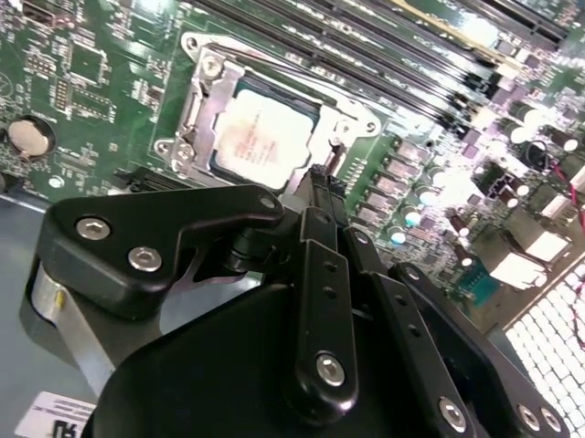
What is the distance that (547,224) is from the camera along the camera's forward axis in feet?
0.597

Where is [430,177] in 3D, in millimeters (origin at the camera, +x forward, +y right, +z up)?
(189, 73, 21)

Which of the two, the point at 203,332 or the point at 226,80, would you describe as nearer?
the point at 203,332

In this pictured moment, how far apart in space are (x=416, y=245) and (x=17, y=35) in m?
0.233

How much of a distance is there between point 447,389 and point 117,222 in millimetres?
75

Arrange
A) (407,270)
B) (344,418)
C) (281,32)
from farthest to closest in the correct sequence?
(281,32) > (407,270) > (344,418)

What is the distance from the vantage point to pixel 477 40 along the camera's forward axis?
15.9cm

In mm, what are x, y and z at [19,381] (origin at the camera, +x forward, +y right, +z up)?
(138, -104, -63)

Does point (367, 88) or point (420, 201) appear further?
point (420, 201)

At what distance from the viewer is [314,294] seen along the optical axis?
79 millimetres

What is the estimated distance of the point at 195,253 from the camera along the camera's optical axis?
0.095 meters

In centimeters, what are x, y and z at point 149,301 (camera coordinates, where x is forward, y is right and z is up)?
(6.9, -2.7, -1.6)

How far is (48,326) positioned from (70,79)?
0.148 meters

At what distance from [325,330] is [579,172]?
17.6 cm

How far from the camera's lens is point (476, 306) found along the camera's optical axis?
225 mm

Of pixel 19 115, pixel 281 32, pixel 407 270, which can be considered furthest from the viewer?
pixel 19 115

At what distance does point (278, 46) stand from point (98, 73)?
8.9 cm

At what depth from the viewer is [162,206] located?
87mm

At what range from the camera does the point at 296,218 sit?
0.399 feet

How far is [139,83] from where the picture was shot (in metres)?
0.177

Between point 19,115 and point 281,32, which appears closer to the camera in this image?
point 281,32

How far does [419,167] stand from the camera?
192mm

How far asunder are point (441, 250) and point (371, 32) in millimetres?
131
